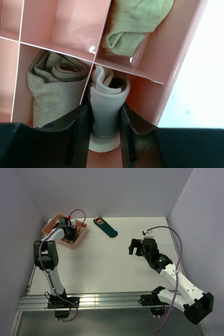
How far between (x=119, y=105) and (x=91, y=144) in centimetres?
5.5

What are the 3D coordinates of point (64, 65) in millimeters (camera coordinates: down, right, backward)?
(-22, -52, -153)

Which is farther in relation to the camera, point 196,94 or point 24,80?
point 196,94

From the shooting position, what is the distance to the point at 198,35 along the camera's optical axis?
0.572 feet

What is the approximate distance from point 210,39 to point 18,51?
0.713ft

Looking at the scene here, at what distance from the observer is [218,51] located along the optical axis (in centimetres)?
18.2

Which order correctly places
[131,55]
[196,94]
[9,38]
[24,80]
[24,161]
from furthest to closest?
[196,94], [131,55], [24,80], [9,38], [24,161]

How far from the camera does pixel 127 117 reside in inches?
3.63

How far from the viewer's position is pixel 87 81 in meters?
0.126

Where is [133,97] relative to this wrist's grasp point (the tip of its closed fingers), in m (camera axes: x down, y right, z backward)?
(-0.002, 0.033, -0.022)

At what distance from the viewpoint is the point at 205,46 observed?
0.179 m

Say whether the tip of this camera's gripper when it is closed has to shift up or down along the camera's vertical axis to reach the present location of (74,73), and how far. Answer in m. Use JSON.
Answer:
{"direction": "up", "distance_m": 0.029}

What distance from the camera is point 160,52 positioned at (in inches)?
5.21

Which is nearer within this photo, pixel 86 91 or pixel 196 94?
pixel 86 91

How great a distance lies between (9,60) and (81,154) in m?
0.153

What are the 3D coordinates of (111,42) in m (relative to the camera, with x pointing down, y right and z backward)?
(-0.044, 0.000, -0.143)

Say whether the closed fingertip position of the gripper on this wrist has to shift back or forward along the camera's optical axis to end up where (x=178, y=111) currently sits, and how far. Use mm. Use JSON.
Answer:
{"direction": "forward", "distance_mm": 55}

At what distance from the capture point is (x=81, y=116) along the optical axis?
9.3 centimetres

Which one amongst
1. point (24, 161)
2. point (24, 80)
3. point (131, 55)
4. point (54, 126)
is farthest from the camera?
point (131, 55)

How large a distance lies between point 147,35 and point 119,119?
0.109m

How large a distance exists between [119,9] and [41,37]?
0.083 meters

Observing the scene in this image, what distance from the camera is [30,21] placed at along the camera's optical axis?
11.2 centimetres

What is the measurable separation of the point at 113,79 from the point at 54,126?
0.074 meters

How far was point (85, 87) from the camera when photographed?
12.8 cm

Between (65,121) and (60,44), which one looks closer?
(65,121)

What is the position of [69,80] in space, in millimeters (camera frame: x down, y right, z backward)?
(-5, -42, -137)

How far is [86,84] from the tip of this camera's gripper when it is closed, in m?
0.034
